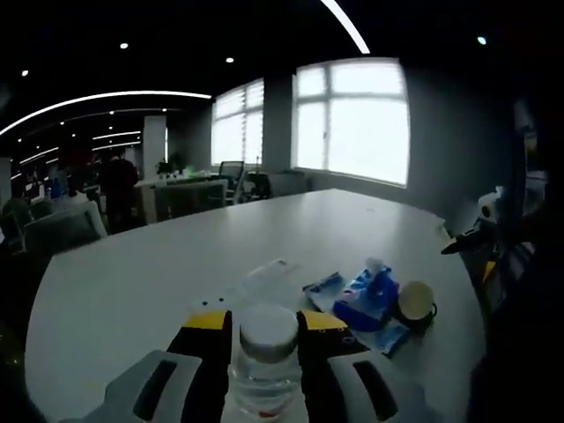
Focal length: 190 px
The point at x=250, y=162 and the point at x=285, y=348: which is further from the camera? My answer is the point at x=250, y=162.
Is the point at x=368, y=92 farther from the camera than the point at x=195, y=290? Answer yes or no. yes
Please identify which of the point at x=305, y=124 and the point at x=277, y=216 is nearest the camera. The point at x=277, y=216, by the look of it.
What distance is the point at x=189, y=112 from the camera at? Maybe 412 centimeters.
